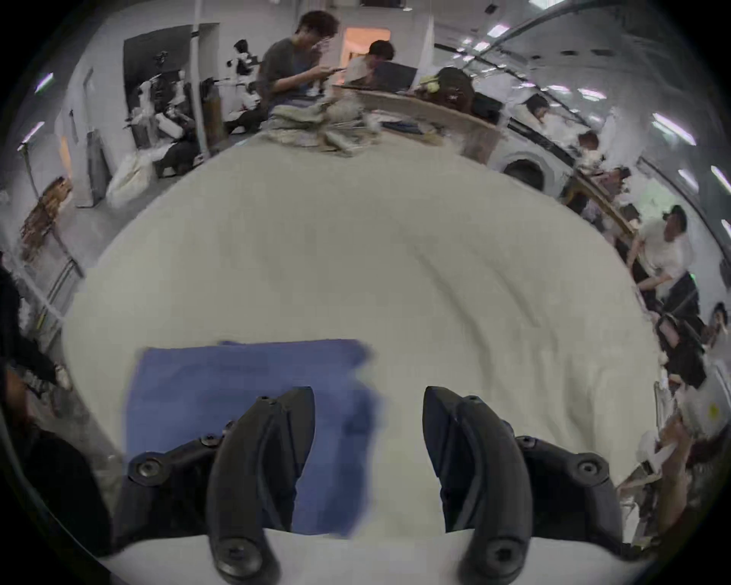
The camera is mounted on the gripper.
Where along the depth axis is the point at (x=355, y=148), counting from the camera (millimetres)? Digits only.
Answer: 509
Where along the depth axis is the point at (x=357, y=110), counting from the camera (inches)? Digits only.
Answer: 18.8
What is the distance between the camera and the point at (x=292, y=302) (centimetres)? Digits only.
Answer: 22.9
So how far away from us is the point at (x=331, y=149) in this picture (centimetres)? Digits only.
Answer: 48.6
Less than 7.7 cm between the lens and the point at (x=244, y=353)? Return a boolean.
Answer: False
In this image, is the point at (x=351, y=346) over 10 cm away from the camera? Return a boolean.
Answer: True
